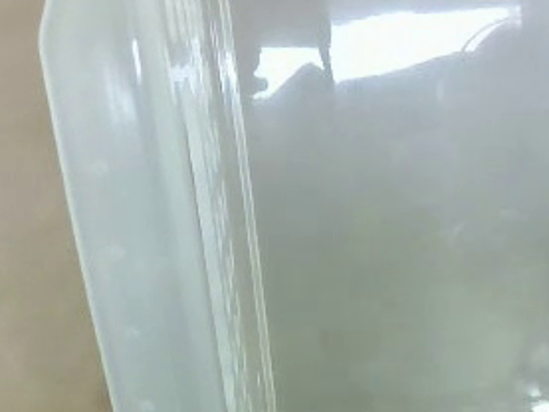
> Give me the depth of the surface at (431, 377). Report lengths in centimetres. Tell me briefly.
The surface at (431, 377) has a depth from the camera of 17.2 centimeters.
> Guess how far the surface at (314, 216) is from the lens. Report lengths in centimetres. Tell me briefly.
The surface at (314, 216) lies at roughly 16.0 centimeters from the camera.
> What depth would a depth sensor at the camera report for the surface at (270, 367)? Report lengths in centimetres. Tell me briefly.
The z-distance from the camera to the surface at (270, 367) is 17.1 centimeters.
